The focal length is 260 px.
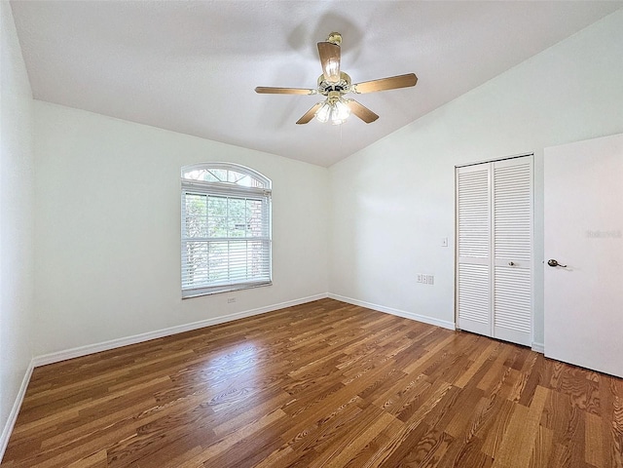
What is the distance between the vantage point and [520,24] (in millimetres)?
2330

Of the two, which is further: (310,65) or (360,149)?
(360,149)

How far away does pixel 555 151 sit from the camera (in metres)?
2.58

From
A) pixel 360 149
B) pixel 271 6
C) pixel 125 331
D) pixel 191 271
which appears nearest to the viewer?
pixel 271 6

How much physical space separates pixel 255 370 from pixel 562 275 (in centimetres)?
313

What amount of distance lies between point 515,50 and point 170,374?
463 cm

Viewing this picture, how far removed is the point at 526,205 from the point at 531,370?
1.69 metres

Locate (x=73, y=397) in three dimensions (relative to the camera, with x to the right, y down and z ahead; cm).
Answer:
(-187, 128, 202)

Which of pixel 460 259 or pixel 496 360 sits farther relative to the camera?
pixel 460 259

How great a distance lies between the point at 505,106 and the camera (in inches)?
117

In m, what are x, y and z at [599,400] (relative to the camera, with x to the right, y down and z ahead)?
(2.19, 1.26, 1.95)

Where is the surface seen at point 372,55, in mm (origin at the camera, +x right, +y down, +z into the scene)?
(579, -1700, 2445)

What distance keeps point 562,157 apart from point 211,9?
338 centimetres

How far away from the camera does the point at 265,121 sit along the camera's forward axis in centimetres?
327

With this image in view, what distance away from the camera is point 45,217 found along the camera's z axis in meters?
2.51

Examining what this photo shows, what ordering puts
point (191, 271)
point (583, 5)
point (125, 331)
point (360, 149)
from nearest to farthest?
point (583, 5) → point (125, 331) → point (191, 271) → point (360, 149)

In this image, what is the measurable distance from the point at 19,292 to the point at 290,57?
2.92 meters

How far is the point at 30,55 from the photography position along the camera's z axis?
2.02 m

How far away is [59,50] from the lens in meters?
2.01

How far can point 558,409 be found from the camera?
1841 millimetres

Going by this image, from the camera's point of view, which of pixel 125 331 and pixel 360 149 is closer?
pixel 125 331

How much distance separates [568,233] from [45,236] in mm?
5099

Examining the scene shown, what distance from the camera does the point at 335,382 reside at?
2195mm
